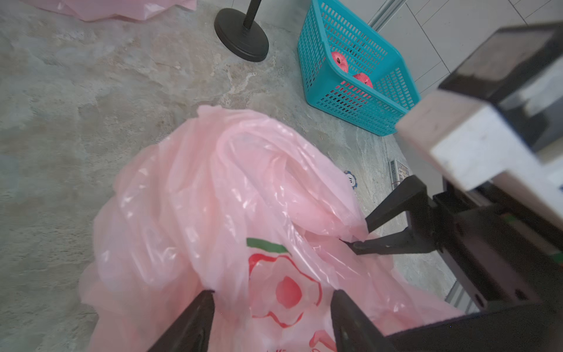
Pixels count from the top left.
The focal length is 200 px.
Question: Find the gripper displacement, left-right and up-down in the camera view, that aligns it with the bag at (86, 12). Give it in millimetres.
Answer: 234 mm left and 155 mm up, then it's aligned.

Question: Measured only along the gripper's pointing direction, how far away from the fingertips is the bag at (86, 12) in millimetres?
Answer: 248 mm from the fingertips.

